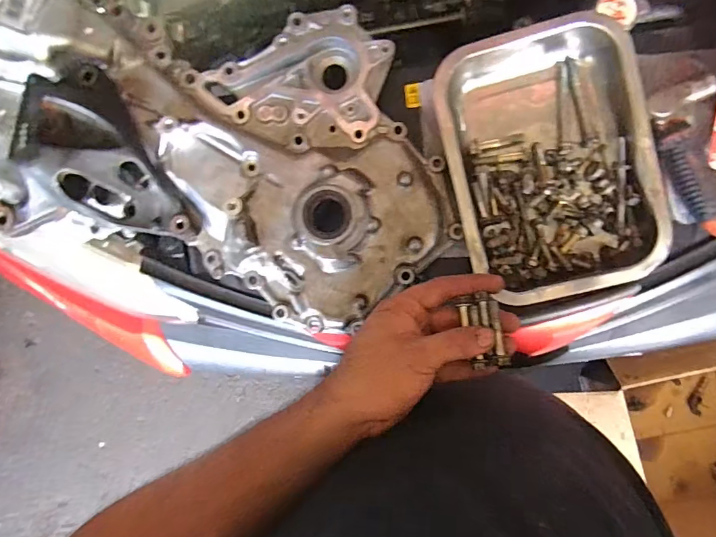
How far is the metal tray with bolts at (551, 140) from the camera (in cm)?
44.8
